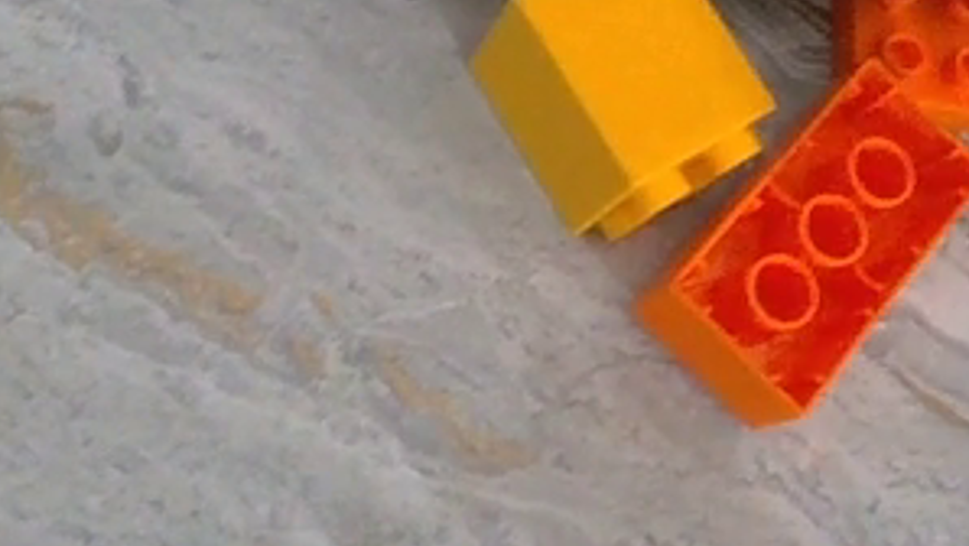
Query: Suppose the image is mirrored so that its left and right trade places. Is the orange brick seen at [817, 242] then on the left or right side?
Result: left
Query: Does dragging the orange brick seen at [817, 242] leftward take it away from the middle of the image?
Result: no
